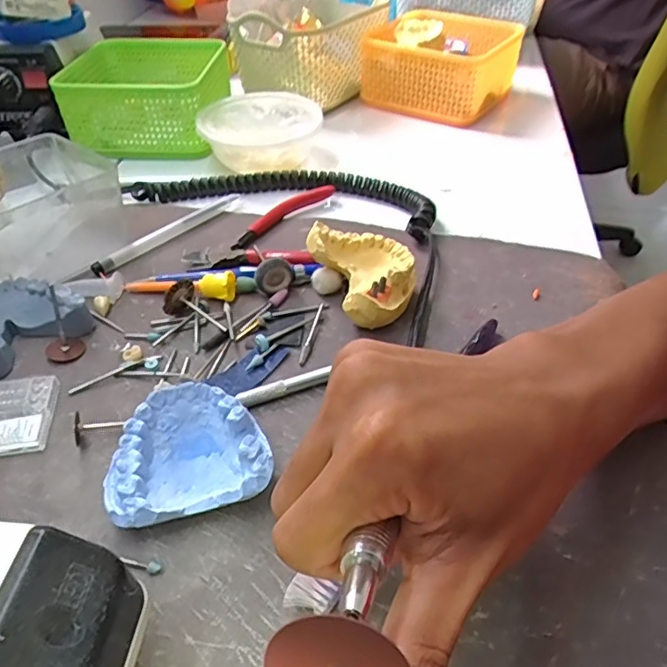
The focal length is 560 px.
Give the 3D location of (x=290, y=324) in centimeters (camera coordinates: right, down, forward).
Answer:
(-2.6, -0.6, 33.7)

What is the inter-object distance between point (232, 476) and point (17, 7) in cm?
46.5

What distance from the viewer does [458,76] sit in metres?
0.520

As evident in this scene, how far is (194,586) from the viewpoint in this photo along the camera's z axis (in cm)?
22.4

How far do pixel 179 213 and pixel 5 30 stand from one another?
0.802 ft

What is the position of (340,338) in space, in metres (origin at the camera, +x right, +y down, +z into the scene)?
(0.004, 0.003, 0.329)

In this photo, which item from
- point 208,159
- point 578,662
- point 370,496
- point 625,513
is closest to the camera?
point 370,496

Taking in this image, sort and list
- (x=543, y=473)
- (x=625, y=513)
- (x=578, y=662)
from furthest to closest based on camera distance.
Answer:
1. (x=625, y=513)
2. (x=578, y=662)
3. (x=543, y=473)

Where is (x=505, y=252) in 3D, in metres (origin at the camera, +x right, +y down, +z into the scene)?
(0.121, -0.057, 0.395)

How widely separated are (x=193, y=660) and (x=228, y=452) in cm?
8.1

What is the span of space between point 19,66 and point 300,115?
248 millimetres

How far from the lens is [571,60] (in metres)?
1.253

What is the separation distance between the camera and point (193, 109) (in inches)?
18.82

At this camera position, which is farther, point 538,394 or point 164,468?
point 164,468

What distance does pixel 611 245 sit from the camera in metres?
1.729

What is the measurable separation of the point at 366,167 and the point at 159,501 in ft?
1.773

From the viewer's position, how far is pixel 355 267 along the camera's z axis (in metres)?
0.346

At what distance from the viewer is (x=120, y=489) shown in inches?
9.12

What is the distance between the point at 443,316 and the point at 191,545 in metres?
0.194

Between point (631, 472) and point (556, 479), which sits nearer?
point (556, 479)

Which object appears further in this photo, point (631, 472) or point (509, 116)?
point (509, 116)

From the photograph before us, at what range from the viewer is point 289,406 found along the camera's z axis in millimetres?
292

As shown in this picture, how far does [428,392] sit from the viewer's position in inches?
6.71
